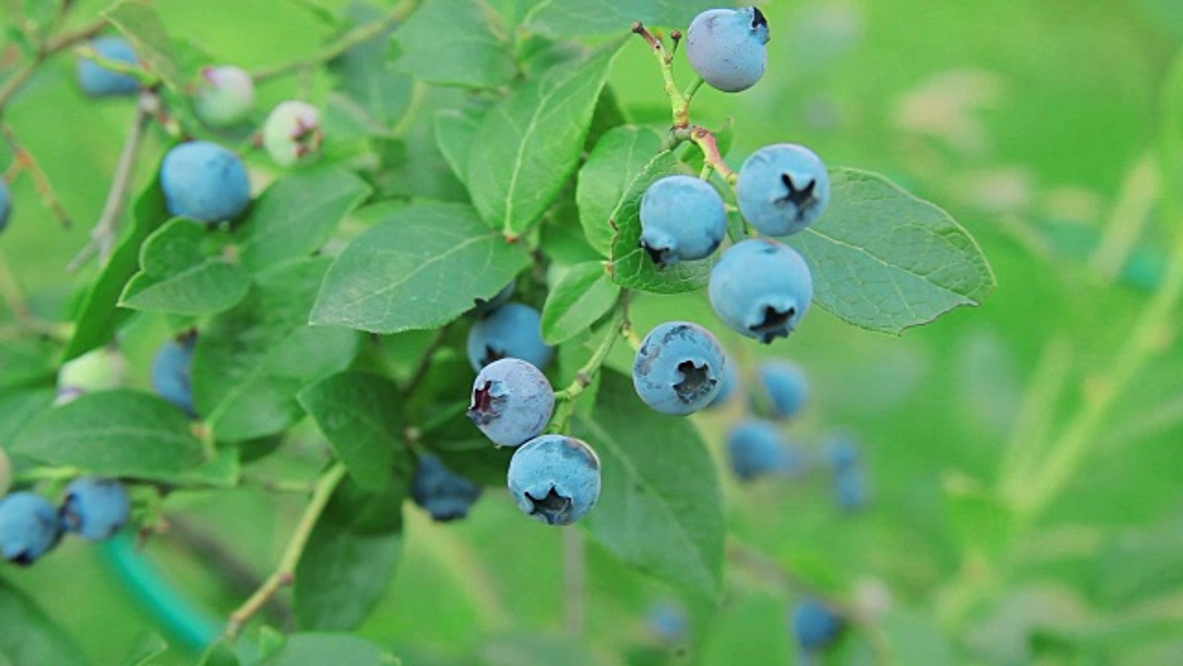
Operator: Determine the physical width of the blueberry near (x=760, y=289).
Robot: 12 millimeters
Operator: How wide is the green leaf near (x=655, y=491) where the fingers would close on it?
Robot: 21 millimeters
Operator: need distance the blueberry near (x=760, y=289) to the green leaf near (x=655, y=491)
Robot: 71 millimeters
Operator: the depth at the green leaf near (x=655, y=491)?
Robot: 332 millimeters
